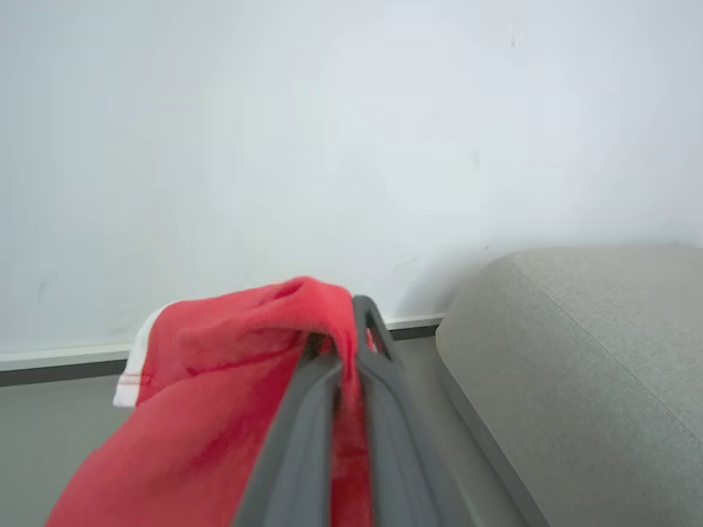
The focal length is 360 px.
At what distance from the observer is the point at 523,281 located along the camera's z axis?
0.550m

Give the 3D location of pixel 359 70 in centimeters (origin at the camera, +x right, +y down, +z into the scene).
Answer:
(1.1, -24.4, 45.9)

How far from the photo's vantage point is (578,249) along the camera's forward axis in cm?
62.3

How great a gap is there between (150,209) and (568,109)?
68.0 centimetres

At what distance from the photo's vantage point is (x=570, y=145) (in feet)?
2.197

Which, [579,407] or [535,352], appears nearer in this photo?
[579,407]

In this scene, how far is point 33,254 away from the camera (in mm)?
438

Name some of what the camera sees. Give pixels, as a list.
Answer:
- red clothing [215,410]

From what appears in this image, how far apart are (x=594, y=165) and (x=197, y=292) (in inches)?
31.11

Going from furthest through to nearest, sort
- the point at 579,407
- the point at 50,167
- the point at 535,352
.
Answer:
the point at 535,352, the point at 579,407, the point at 50,167

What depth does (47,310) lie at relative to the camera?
0.489 metres

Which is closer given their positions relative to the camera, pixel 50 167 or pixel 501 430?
pixel 50 167

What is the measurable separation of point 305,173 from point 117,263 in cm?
29.5

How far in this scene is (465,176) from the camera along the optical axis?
625 millimetres

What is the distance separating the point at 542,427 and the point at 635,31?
62.9 cm

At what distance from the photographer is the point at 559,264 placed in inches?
22.24

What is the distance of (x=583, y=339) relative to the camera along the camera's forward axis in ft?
1.517

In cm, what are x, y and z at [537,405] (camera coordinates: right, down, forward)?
(25.5, 19.5, 48.5)
